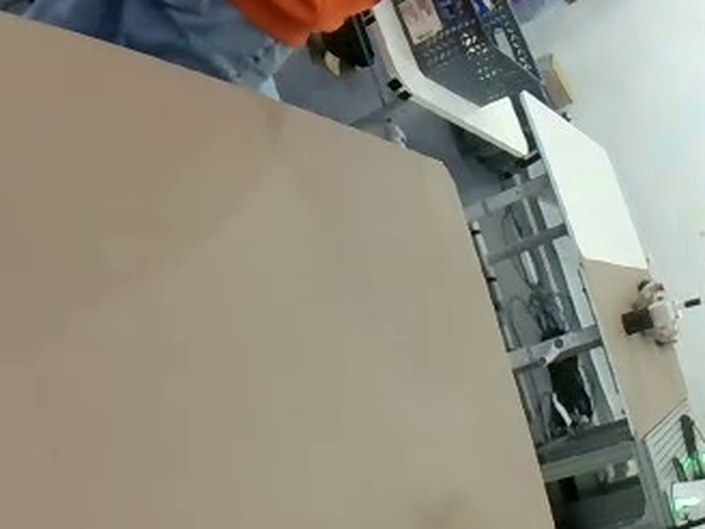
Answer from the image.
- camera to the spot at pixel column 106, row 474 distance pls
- roughly 47 cm
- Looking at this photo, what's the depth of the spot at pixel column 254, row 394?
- roughly 63 cm
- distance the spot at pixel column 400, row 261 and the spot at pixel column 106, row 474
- roughly 53 cm
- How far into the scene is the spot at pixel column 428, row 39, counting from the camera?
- roughly 147 cm
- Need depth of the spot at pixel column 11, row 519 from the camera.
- roughly 40 cm
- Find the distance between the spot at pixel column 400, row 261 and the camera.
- roughly 93 cm
